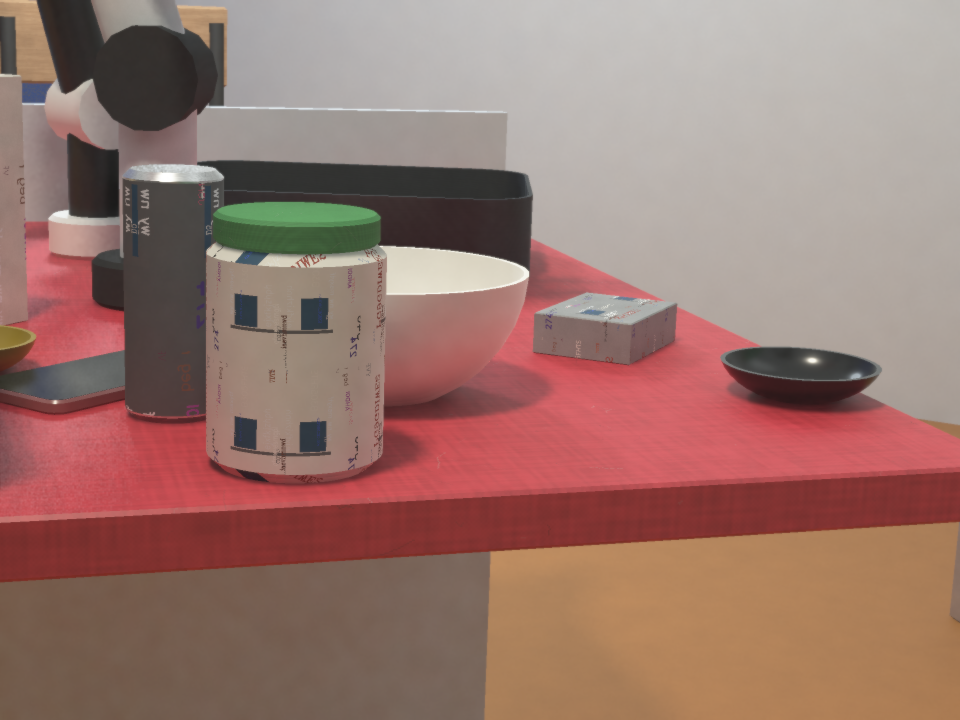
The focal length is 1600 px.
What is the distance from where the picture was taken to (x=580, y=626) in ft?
7.549

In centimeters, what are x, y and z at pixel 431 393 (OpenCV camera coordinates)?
(-2.7, 1.9, 90.2)

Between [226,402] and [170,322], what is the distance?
10.4 centimetres

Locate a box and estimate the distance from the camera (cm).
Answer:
[604,328], 103.8 cm

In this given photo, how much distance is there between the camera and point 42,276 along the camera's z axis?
1285 mm

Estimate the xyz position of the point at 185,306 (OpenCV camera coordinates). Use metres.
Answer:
(-0.155, -0.028, 0.839)

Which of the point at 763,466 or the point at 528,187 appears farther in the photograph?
the point at 528,187

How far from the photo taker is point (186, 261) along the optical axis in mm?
834

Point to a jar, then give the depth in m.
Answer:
[295, 341], 0.736 m

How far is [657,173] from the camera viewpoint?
3.788 meters

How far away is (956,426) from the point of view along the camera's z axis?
352.7 cm

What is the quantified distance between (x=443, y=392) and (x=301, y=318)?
0.626 ft

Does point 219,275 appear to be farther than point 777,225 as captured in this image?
No

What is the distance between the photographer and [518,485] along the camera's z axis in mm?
766

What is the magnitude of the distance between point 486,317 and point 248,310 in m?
0.179

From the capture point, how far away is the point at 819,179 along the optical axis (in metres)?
3.600

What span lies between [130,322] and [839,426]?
1.298ft

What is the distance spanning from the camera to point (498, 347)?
2.994 feet

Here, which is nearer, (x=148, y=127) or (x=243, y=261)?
(x=243, y=261)
